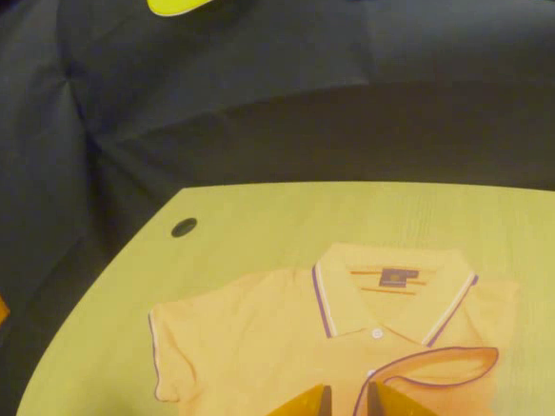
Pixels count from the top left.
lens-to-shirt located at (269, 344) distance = 0.268 m
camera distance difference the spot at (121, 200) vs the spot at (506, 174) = 0.459 m
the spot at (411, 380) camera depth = 0.174 m
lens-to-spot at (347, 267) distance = 0.334 m
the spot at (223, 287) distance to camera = 0.363 m
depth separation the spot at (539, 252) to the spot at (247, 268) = 0.134 m
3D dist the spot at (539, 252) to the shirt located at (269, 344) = 0.318 m
